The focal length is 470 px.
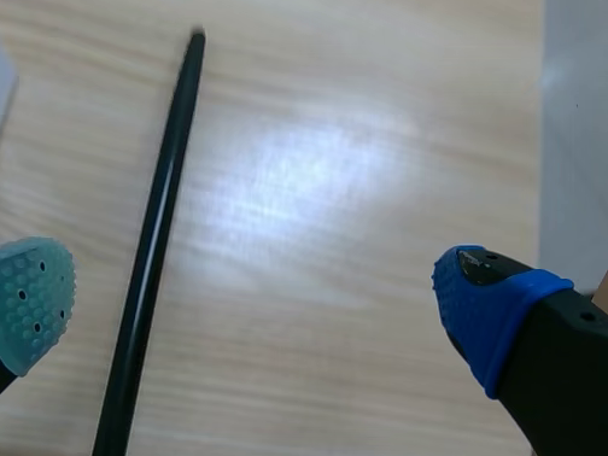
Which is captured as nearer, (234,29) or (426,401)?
(426,401)

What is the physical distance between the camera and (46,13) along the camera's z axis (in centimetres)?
21.9

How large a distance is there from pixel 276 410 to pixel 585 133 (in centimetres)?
122.4

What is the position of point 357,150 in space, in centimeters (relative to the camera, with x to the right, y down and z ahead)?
(2.6, -3.8, 23.3)

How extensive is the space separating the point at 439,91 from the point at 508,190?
0.06 metres

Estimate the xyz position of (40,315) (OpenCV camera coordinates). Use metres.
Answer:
(-0.053, 0.017, 0.092)

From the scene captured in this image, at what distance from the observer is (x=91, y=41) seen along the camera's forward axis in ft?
0.72

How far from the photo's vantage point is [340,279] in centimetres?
21.3

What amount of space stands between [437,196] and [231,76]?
0.12 meters

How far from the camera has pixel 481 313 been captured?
0.306 feet

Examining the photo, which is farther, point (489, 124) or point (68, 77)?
point (489, 124)

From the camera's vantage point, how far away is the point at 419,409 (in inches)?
8.05

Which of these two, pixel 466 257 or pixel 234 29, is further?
pixel 234 29

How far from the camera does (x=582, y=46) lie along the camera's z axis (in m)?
1.22

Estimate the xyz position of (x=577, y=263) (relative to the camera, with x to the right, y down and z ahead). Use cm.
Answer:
(60.3, 7.9, 104.0)

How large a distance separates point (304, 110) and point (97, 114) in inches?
3.77

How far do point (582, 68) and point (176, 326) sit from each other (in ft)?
4.37

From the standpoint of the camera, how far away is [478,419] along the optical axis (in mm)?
209

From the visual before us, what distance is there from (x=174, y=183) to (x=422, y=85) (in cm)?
13.8

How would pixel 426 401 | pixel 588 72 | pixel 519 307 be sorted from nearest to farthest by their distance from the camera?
pixel 519 307 < pixel 426 401 < pixel 588 72

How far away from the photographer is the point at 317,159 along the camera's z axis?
22.8 cm

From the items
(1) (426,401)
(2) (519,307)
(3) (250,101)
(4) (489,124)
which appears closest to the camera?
(2) (519,307)

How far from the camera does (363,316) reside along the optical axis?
0.21 meters
